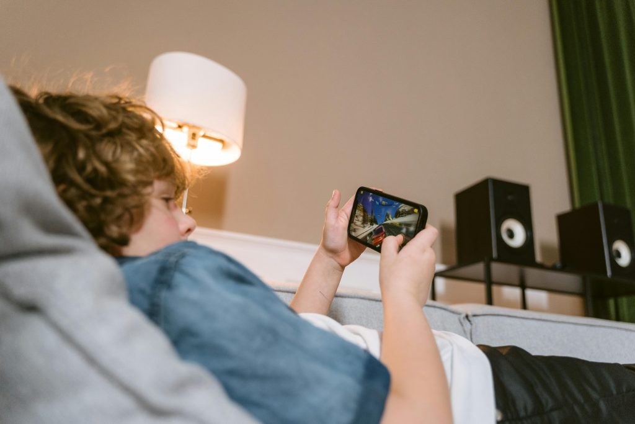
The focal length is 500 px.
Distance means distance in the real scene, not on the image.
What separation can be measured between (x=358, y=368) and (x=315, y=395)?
58mm

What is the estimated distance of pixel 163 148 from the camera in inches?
27.1

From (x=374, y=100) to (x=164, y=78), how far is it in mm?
1125

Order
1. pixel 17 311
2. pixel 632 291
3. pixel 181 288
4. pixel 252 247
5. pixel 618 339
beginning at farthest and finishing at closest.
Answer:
pixel 632 291
pixel 252 247
pixel 618 339
pixel 181 288
pixel 17 311

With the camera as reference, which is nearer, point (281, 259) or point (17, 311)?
point (17, 311)

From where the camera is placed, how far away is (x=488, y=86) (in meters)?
2.62

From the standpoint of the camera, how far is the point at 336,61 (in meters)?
2.25

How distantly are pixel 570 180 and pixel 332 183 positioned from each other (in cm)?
145

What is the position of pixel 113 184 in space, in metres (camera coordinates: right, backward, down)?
(-0.24, -0.58, -0.03)

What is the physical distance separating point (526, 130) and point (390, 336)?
2404 mm

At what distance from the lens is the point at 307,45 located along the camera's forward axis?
2203mm

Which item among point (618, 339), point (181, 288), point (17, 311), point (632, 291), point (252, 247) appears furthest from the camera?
point (632, 291)

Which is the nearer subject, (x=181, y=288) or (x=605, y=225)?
(x=181, y=288)

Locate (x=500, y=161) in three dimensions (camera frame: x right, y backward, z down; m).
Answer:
(0.94, -2.54, -0.26)

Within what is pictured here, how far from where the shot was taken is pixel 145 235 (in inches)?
24.5

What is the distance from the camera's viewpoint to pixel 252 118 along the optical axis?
6.63 feet

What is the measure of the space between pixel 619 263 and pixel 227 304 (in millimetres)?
2228

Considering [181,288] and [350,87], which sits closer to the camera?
[181,288]

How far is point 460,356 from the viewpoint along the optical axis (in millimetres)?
667

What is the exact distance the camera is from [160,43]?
76.0 inches

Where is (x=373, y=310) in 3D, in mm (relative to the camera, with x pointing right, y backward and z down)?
(116, -1035, 204)

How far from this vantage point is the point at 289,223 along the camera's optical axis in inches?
79.1

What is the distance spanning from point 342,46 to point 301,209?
2.65 feet
